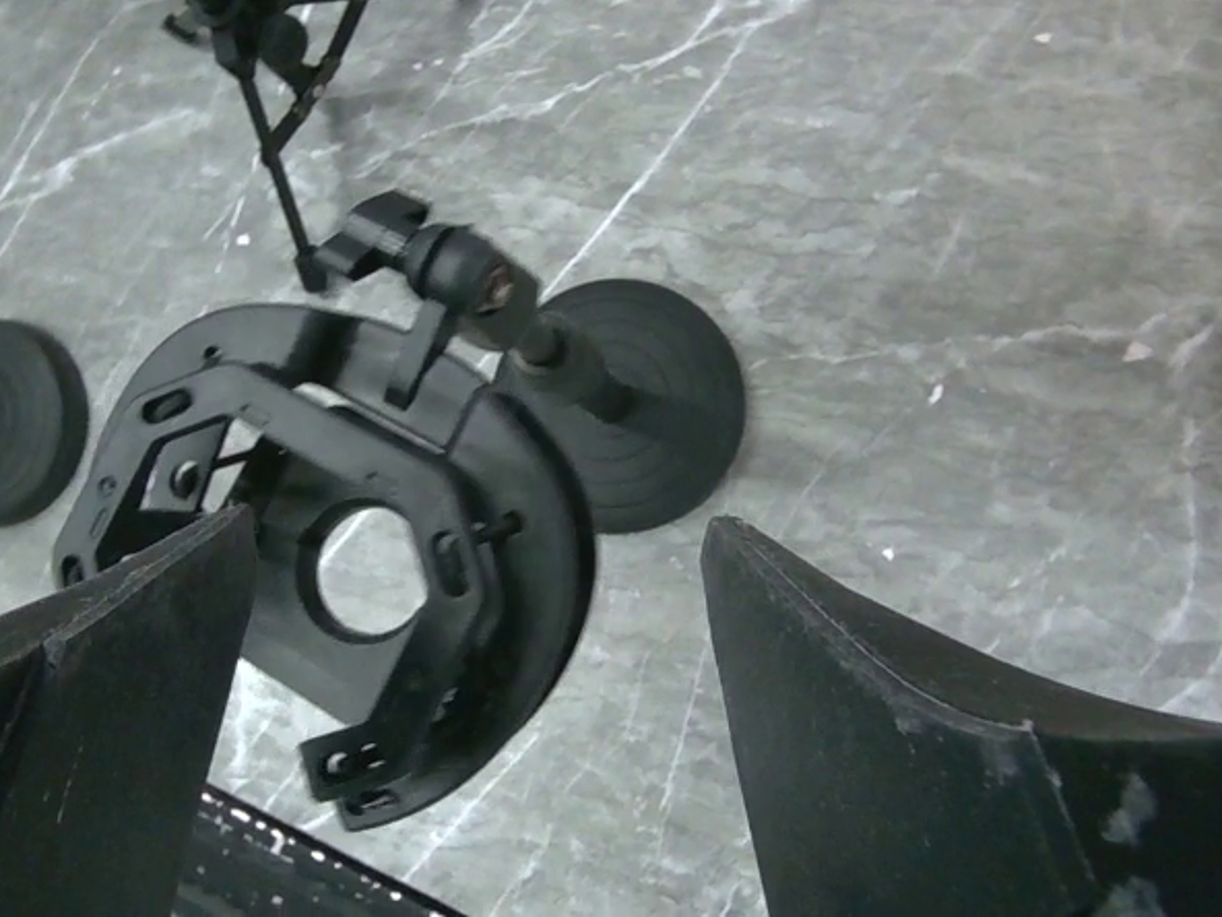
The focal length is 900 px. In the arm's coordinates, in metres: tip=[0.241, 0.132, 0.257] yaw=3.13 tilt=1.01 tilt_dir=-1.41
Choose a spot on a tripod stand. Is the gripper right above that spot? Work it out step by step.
Tripod stand: pixel (234, 9)
Going straight down, the gripper lands at: (491, 529)
Offset right in the image ≈ -0.149 m
Offset up in the image ≈ 0.202 m
Image right, in the arm's axes = (cos(yaw), sin(yaw)) = (cos(3.13), sin(3.13)) = (-1.000, 0.012)
Image up, in the arm's axes = (-sin(yaw), cos(yaw)) = (-0.012, -1.000)
Move = offset right * image right + offset up * image up = -0.149 * (-1.000, 0.012) + 0.202 * (-0.012, -1.000) = (0.147, -0.204) m
Goal = tip + move = (0.241, 0.132) + (0.147, -0.204) = (0.388, -0.072) m
Distance to move = sqrt(0.147^2 + (-0.204)^2) = 0.251 m
Lined up (within 0.02 m)? 0.251 >= 0.02, so no
